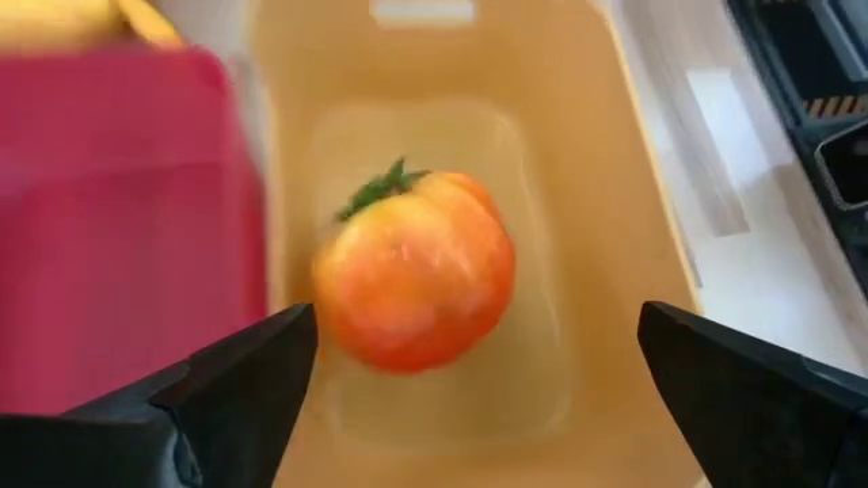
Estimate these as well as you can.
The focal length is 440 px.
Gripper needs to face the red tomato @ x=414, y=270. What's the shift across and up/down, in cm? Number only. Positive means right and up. -1.8, +0.1
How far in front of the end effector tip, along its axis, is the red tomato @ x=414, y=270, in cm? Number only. 3.3
